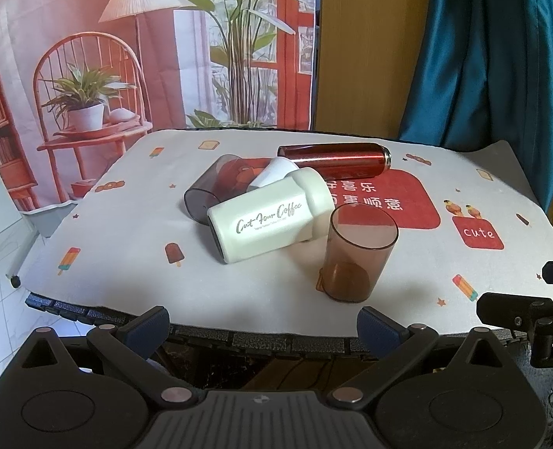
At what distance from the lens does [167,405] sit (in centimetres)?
5.1

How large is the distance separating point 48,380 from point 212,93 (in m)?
0.858

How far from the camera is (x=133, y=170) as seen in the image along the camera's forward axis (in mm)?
519

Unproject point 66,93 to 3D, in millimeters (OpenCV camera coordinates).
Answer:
(-650, -426, 671)

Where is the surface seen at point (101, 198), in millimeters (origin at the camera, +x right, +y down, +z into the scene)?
(-306, -49, 445)

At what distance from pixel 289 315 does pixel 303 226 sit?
0.100m

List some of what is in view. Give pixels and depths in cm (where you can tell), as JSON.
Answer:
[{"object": "small white cup", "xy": [273, 173]}, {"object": "grey see-through cup", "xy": [215, 188]}, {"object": "red metal flask", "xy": [335, 159], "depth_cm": 46.6}, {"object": "white cloth", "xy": [119, 249], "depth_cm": 35.7}, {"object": "printed backdrop", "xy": [111, 54], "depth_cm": 63.5}, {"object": "brown see-through cup", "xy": [357, 255]}]

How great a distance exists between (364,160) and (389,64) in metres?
0.340

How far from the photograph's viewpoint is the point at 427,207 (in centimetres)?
45.2

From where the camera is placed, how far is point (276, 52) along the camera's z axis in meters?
0.717

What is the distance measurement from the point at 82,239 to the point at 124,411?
41.1cm

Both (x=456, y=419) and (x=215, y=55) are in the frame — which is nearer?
(x=456, y=419)

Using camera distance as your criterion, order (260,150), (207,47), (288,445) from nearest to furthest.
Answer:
1. (288,445)
2. (260,150)
3. (207,47)

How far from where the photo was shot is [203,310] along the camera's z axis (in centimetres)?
29.7

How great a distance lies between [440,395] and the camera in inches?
2.02

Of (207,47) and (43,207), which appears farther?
(43,207)

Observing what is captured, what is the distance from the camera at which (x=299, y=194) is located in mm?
323

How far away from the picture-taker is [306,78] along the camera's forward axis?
77.7 cm
